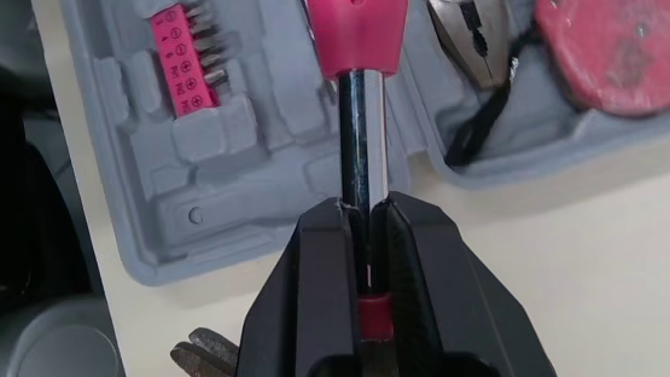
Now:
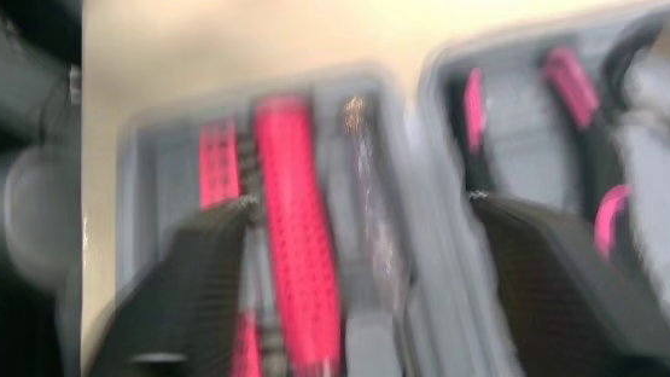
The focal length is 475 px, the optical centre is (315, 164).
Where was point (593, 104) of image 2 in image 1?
out of view
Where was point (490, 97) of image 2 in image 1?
out of view
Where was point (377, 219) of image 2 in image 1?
out of view
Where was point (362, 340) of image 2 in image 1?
[273, 2]
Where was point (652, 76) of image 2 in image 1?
out of view
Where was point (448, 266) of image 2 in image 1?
out of view
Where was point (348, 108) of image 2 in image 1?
out of view
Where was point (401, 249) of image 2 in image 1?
out of view
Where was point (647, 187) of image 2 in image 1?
out of view
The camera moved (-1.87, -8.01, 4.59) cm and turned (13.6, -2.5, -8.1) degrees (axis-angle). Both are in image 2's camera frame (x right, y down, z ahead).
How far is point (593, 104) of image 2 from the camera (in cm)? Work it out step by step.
Same point in image 1: out of view, so can't triangulate
Estimated depth ≈ 17.3 cm
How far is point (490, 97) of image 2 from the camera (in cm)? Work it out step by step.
Same point in image 1: out of view, so can't triangulate
Estimated depth ≈ 18.8 cm
